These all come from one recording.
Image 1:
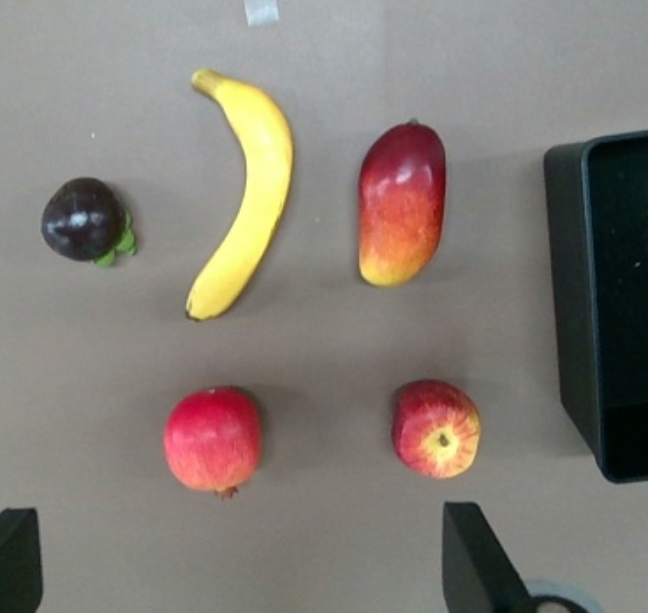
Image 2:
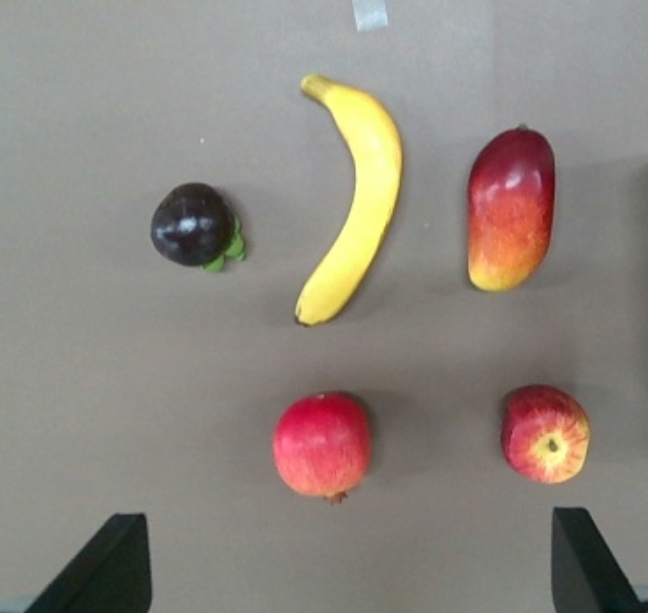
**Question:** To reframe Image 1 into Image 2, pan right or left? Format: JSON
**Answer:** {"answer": "left"}

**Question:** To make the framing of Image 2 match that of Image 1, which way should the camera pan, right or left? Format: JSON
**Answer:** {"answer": "right"}

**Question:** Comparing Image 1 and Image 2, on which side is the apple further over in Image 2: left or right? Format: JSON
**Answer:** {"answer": "right"}

